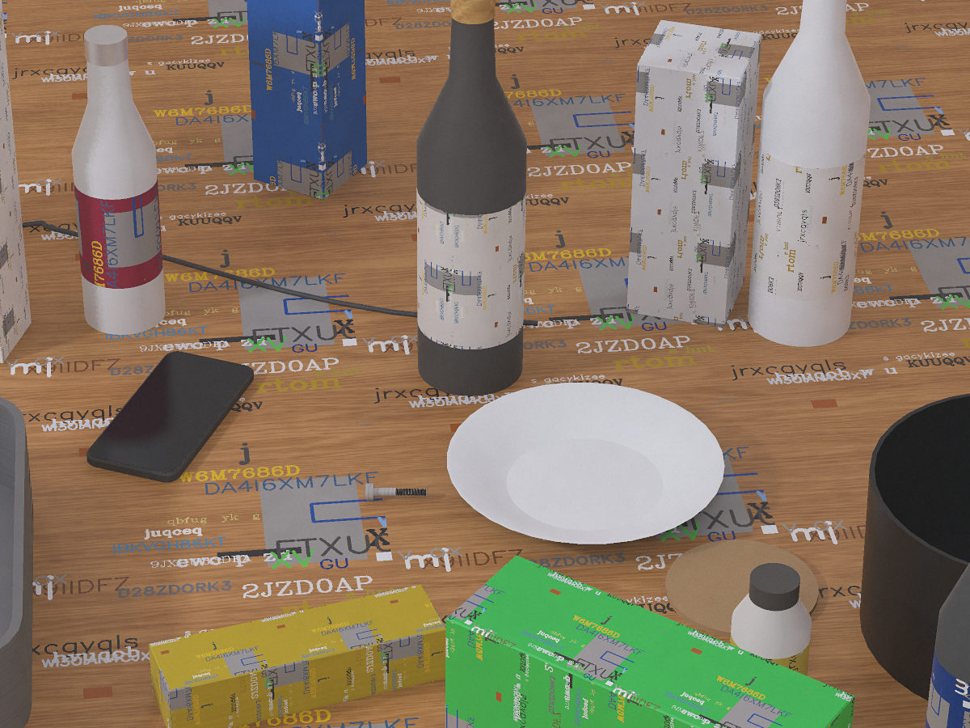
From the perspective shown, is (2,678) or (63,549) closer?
(2,678)

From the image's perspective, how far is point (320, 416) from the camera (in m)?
2.06

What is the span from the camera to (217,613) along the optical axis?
186.9 centimetres

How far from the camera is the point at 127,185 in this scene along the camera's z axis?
6.799 feet

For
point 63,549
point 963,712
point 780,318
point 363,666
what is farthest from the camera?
point 780,318

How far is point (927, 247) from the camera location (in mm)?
2253

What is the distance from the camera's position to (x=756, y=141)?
7.838 ft

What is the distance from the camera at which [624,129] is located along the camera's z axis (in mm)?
2405

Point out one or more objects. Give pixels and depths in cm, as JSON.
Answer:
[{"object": "bottle", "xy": [116, 196], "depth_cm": 207.5}, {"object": "phone", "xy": [170, 416], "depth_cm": 203.8}]

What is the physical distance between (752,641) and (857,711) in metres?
0.10

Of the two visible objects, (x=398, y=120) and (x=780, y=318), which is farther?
(x=398, y=120)

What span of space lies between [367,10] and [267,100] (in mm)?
324

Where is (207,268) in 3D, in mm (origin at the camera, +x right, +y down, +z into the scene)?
(-211, -73, 2211)

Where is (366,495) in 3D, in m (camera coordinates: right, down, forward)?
(-0.080, 0.089, 1.965)

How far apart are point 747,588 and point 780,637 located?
15.7cm

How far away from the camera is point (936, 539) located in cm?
193.3

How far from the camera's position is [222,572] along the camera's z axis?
1.91 meters

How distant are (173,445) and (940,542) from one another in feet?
1.73
